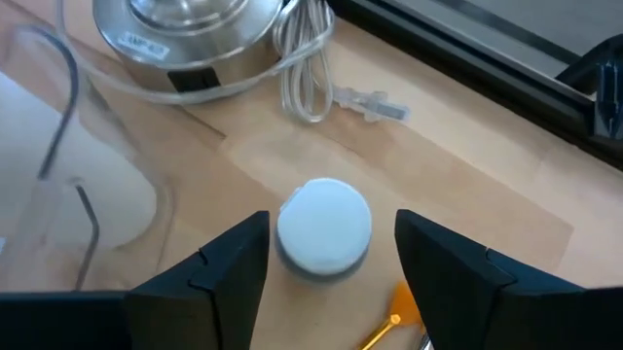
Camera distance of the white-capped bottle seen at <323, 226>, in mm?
89 mm
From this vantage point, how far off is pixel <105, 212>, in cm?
19.1 cm
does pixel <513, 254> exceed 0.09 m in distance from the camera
Yep
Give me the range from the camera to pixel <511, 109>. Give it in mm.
217 mm
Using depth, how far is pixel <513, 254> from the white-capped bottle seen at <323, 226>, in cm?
15.6 cm
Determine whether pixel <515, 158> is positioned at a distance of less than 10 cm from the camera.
Nope
